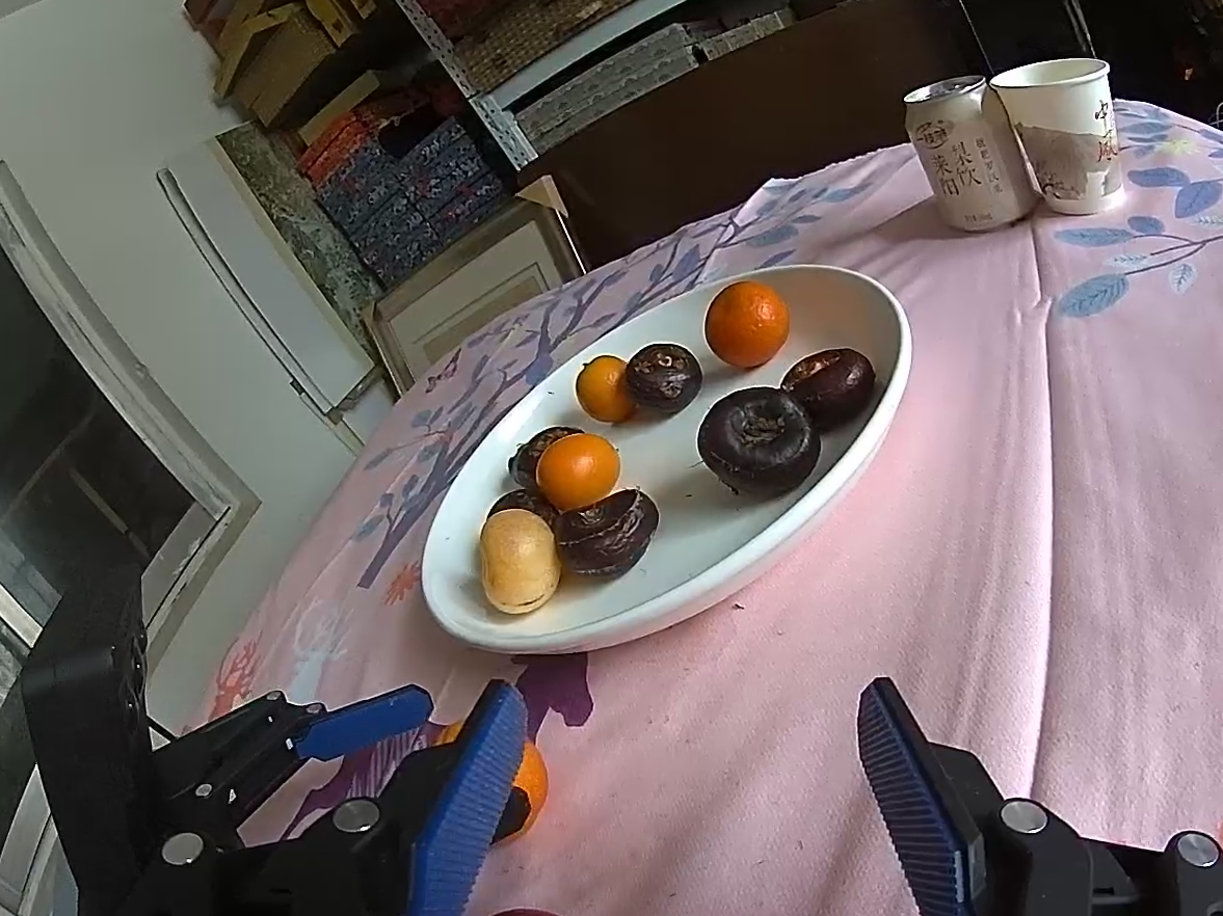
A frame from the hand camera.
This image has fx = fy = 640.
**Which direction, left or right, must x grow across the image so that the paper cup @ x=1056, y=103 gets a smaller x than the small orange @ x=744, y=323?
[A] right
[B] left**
B

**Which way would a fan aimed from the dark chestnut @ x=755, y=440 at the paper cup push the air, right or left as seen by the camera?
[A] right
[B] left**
A

